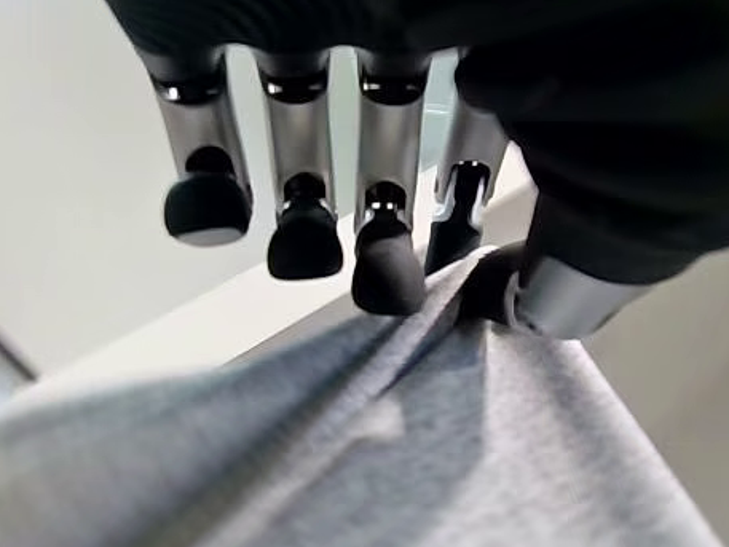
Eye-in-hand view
Pixel column 452, row 407 nearer to the lens than pixel column 281, row 168? Reply YES or NO. YES.
How far into the scene is pixel column 82, row 468, counting from the camera (mm)? 94
Camera distance of pixel column 289, row 418 (mm)? 98
Measure pixel column 452, row 407 to pixel column 319, row 404, straight line. (in mm) 26
How far does the camera sit from pixel column 319, row 404 (mm)? 99
Does pixel column 449, row 362 appear deeper in the image than pixel column 335, row 496? Reply YES or NO. YES.
